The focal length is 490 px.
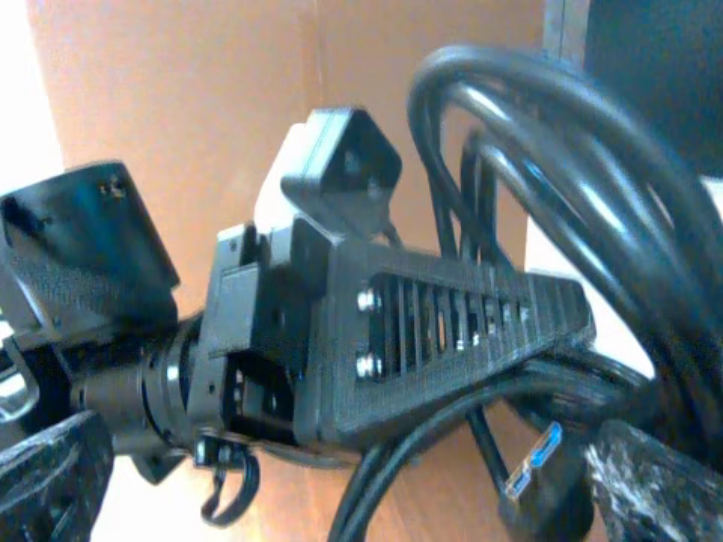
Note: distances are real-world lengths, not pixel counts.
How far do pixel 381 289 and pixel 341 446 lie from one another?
1.97 inches

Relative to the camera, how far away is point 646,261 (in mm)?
109

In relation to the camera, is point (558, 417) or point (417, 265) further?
point (417, 265)

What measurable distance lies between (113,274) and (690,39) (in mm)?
923

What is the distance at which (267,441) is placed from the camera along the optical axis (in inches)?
6.15

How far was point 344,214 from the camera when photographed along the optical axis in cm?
20.2

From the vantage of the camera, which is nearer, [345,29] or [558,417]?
[558,417]

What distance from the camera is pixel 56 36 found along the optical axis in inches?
26.83

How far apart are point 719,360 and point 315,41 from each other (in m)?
0.790

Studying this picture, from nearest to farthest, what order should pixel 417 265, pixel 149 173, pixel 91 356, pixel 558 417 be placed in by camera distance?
1. pixel 558 417
2. pixel 417 265
3. pixel 91 356
4. pixel 149 173

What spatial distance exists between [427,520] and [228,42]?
29.22 inches

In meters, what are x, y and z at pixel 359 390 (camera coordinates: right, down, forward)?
(-0.001, 0.036, 0.145)

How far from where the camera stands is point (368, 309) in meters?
0.157

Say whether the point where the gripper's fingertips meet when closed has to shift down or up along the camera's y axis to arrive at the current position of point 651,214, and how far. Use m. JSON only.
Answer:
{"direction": "up", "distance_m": 0.047}

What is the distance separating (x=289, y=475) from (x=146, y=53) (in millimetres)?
659

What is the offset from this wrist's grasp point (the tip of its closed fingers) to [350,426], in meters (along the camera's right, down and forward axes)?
(-0.002, 0.011, 0.046)

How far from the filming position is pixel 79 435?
0.083 metres

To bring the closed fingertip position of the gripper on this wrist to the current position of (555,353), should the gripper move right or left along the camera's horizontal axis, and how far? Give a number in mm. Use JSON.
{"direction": "right", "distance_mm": 56}

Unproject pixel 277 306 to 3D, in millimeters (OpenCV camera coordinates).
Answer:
(-26, 11, 153)

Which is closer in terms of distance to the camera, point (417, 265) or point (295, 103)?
point (417, 265)

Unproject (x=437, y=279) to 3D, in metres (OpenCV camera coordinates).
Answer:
(0.024, 0.003, 0.156)

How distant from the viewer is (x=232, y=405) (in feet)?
0.455

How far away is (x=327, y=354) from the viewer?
0.154 meters

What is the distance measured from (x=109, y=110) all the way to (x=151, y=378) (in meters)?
0.685

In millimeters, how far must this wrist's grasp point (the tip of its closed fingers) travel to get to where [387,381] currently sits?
50

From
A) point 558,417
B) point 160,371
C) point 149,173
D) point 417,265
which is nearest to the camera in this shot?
point 558,417

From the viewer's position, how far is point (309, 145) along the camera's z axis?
0.199 metres
